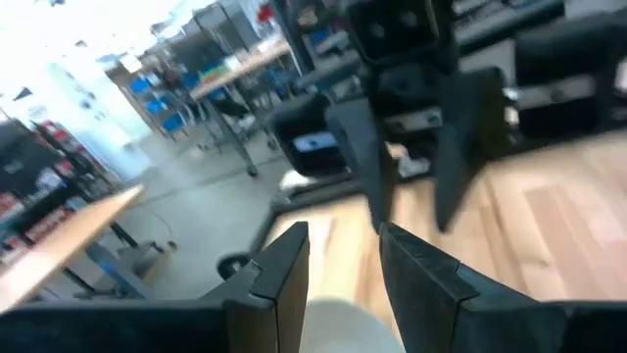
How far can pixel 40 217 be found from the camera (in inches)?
88.64

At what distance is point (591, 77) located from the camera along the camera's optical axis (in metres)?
0.15

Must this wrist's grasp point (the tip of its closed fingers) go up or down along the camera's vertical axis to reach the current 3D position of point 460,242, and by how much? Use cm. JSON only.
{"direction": "down", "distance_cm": 6.3}

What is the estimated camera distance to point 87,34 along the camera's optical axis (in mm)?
4383

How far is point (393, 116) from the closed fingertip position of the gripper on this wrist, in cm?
11.1

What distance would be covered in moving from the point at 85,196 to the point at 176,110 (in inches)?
107.10

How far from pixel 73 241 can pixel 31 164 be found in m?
1.08

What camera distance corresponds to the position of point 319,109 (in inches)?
8.02

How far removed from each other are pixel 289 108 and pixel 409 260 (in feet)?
0.49

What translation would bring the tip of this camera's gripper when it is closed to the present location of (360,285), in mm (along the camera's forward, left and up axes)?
(324, -50, -126)

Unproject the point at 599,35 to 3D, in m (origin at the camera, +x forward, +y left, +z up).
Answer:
(0.143, -0.129, 0.065)

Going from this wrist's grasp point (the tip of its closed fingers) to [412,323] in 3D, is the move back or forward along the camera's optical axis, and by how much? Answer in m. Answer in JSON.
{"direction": "back", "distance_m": 0.031}

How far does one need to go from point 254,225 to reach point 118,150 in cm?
329.6

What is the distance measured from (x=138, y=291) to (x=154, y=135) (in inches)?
143.53

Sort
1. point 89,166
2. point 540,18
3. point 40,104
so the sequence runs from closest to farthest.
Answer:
point 540,18
point 89,166
point 40,104

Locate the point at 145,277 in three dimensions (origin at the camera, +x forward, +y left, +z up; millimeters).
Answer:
(2529, 1372, -782)

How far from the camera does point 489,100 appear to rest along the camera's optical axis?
15.6 centimetres

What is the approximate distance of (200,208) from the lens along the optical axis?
10.616 ft

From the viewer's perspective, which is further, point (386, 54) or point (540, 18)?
point (540, 18)

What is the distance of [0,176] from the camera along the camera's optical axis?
2090 millimetres

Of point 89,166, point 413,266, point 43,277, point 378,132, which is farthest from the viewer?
point 89,166

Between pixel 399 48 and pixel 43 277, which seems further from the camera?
pixel 43 277

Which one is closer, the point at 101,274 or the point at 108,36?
the point at 101,274

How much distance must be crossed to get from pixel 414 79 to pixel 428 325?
0.494ft

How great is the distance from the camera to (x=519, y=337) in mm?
44

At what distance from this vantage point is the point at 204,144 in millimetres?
4693

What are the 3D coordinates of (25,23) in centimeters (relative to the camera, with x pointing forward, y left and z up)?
(399.3, 368.1, 198.1)
